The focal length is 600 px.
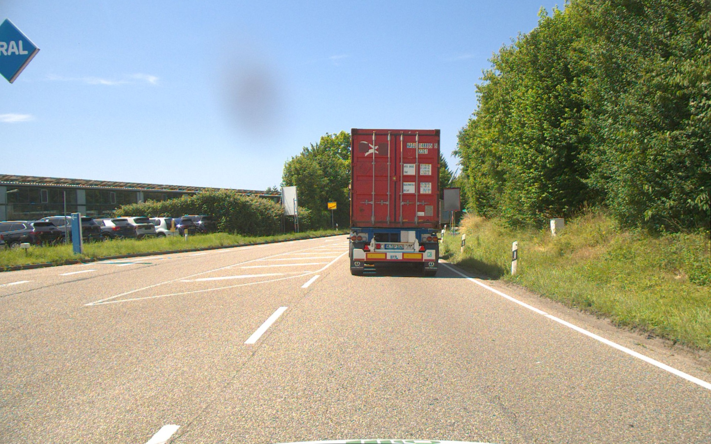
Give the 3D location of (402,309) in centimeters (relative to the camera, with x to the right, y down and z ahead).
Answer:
(73, 152, 1048)

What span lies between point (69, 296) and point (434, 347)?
8012 mm

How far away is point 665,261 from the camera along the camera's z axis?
13.5 m

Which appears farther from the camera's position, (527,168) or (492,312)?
(527,168)

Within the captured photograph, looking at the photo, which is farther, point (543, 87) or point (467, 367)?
point (543, 87)

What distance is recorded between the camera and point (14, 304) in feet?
36.7

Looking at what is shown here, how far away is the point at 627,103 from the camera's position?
15.0 m

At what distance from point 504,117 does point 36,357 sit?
893 inches

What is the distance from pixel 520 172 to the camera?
79.9 ft

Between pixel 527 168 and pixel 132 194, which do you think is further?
pixel 132 194

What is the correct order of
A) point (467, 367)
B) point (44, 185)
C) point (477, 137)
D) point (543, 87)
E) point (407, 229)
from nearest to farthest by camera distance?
point (467, 367) < point (407, 229) < point (543, 87) < point (477, 137) < point (44, 185)

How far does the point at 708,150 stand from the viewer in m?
12.7

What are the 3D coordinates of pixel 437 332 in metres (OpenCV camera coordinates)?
(1.05, 1.50, 8.25)

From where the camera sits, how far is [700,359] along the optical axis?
6938 millimetres

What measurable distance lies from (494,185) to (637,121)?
20.2m

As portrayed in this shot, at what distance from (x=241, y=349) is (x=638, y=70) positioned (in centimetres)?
1191

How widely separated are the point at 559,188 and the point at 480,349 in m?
16.5

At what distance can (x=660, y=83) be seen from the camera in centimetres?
1344

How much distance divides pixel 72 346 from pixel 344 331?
3.40 metres

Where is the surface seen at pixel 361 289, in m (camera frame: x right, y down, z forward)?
(0.00, 1.53, 13.59)

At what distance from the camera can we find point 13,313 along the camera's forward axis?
982 centimetres

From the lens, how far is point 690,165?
43.7 ft

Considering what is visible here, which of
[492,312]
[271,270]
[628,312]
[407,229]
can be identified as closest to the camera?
[628,312]
